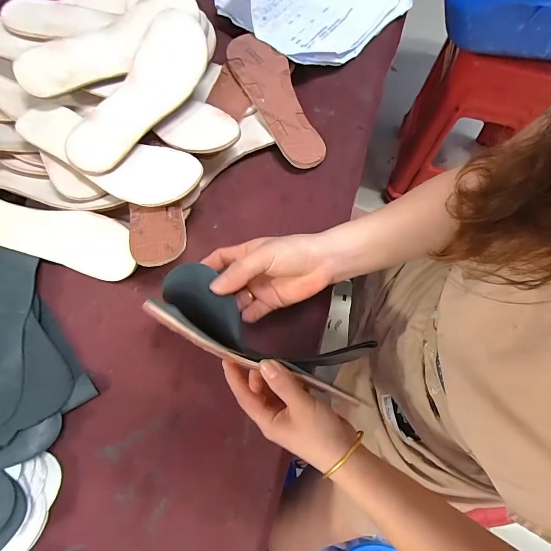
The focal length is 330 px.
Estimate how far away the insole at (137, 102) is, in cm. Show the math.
Edges: (199, 22), (86, 174)
True span: about 23.0 cm
Apparent span = sqrt((199 - 86)^2 + (174 - 22)^2) = 189 px
Distance = focal length * true span / apparent span = 330 * 23.0 / 189 = 40.2 cm
